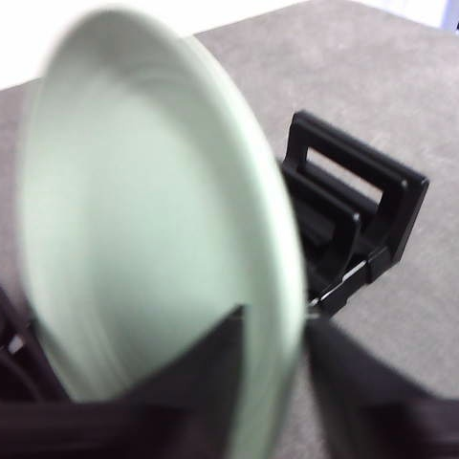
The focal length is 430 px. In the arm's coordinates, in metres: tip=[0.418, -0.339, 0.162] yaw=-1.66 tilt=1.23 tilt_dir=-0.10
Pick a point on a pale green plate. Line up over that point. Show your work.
Pale green plate: at (158, 227)
Where the gripper would land: (274, 317)
Offset right in the image ≈ -0.044 m
Offset up in the image ≈ 0.040 m
Image right, in the arm's axes = (cos(yaw), sin(yaw)) = (cos(-1.66), sin(-1.66)) = (-0.089, -0.996)
Image up, in the arm's axes = (-sin(yaw), cos(yaw)) = (0.996, -0.089)
Move = offset right × image right + offset up × image up = -0.044 × (-0.089, -0.996) + 0.040 × (0.996, -0.089) = (0.044, 0.040) m
Goal = tip + move = (0.418, -0.339) + (0.044, 0.040) = (0.462, -0.299) m
Length of the move = √(0.044² + 0.040²) = 0.059 m
Lined up before the move (within 0.02 m)? 0.059 ≥ 0.02, so no
